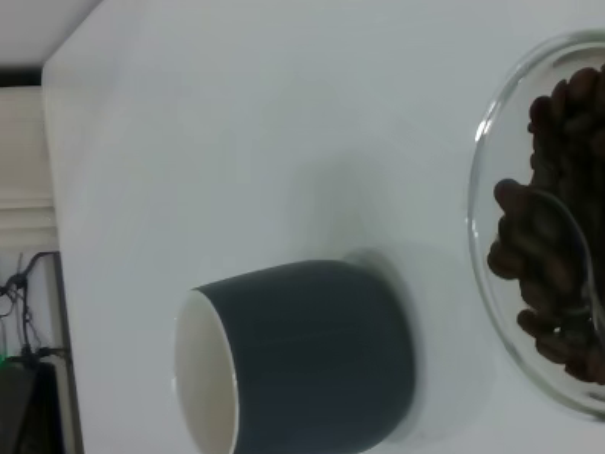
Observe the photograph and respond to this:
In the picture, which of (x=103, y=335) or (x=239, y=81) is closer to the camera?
(x=239, y=81)

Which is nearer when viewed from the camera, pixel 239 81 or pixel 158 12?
pixel 239 81

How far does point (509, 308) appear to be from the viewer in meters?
0.24

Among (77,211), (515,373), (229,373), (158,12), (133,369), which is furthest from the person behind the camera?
(77,211)

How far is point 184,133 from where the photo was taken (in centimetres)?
63.9

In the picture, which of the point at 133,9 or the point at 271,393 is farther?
the point at 133,9

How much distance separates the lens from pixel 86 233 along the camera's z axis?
0.89m

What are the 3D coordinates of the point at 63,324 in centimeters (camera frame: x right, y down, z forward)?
(-35.2, 14.5, 139.4)

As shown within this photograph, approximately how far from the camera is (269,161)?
525mm

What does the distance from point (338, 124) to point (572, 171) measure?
23.5 cm

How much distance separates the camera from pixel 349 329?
1.296 feet

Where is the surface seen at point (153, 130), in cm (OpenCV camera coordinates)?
(-10.9, -7.0, 69.2)

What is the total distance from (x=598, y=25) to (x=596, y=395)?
13.7 centimetres

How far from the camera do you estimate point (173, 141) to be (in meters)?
0.66

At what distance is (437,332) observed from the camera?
39.7cm

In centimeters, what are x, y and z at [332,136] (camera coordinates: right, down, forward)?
(1.5, -4.5, 46.0)

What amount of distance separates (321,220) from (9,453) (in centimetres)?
106.9

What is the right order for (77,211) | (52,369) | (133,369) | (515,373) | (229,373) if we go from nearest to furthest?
(515,373) → (229,373) → (133,369) → (77,211) → (52,369)

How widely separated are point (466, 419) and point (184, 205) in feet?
1.06

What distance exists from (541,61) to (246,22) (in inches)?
12.51

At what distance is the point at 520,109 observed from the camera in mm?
244

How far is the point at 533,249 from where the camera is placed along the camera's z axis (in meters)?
0.23

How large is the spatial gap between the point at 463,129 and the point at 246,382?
5.22 inches
